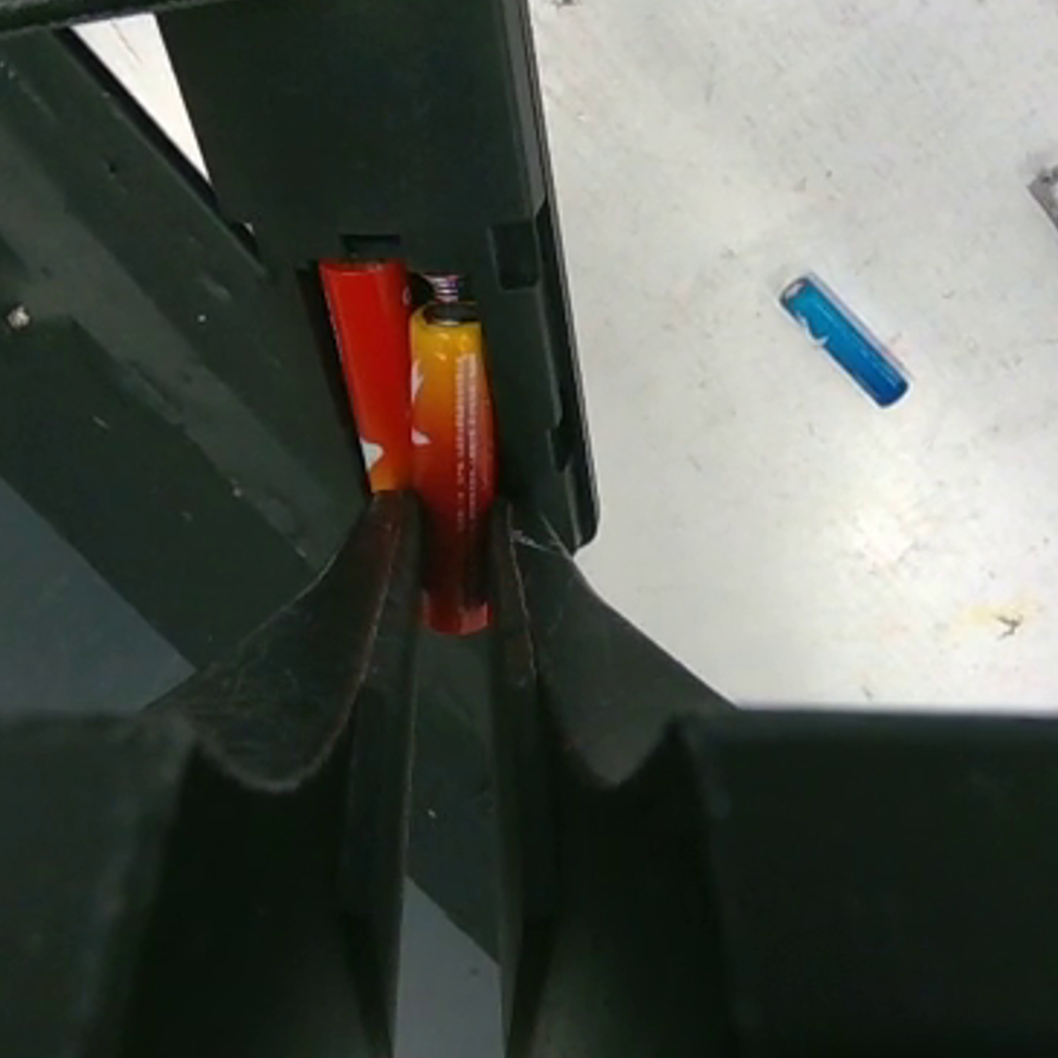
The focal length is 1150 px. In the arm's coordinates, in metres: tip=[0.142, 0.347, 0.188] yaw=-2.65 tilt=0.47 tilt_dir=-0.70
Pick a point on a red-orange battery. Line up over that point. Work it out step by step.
Red-orange battery: pixel (453, 436)
Where the gripper would land: (584, 161)
Offset right in the image: about 0.001 m
Offset up in the image: about 0.015 m (measured parallel to the ground, though from here the point appears below the landing spot)
Image right, in the arm's axes = (cos(yaw), sin(yaw)) = (cos(-2.65), sin(-2.65)) = (-0.882, -0.472)
Image up, in the arm's axes = (-sin(yaw), cos(yaw)) = (0.472, -0.882)
Move = offset right * image right + offset up * image up = 0.001 * (-0.882, -0.472) + 0.015 * (0.472, -0.882) = (0.006, -0.014) m
New position = tip + move = (0.142, 0.347) + (0.006, -0.014) = (0.148, 0.333) m
Distance to move = sqrt(0.006^2 + (-0.014)^2) = 0.015 m
Lined up before the move (within 0.02 m)? 0.015 < 0.02, so yes
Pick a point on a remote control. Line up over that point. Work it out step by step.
Remote control: pixel (398, 114)
Where the gripper would land: (584, 161)
Offset right in the image: about -0.003 m
Offset up in the image: about 0.055 m
Image right, in the arm's axes = (cos(yaw), sin(yaw)) = (cos(-2.65), sin(-2.65)) = (-0.882, -0.472)
Image up, in the arm's axes = (-sin(yaw), cos(yaw)) = (0.472, -0.882)
Move = offset right * image right + offset up * image up = -0.003 * (-0.882, -0.472) + 0.055 * (0.472, -0.882) = (0.029, -0.047) m
New position = tip + move = (0.142, 0.347) + (0.029, -0.047) = (0.171, 0.300) m
Distance to move = sqrt(0.029^2 + (-0.047)^2) = 0.055 m
Lined up before the move (within 0.02 m)? 0.055 >= 0.02, so no
